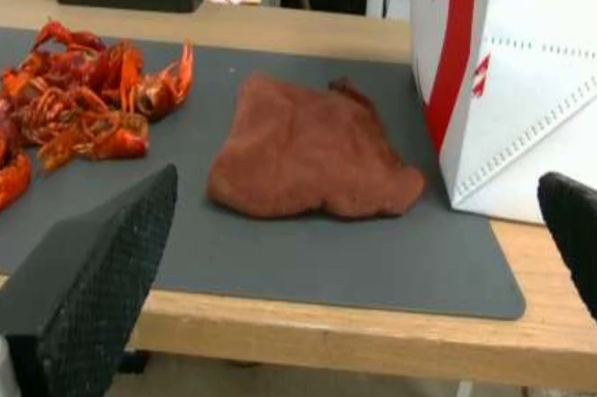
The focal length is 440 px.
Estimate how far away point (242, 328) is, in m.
0.236
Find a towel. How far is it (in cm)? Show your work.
Pixel: (313, 149)
Edges: (223, 142), (400, 156)
Size in the image = sqrt((400 - 223)**2 + (156 - 142)**2) = 178 px
Real size ~ 14.9 cm
Depth = focal length * real size / size in the image = 440 * 14.9 / 178 = 36.8 cm
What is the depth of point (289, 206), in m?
0.305
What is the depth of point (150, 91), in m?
0.403
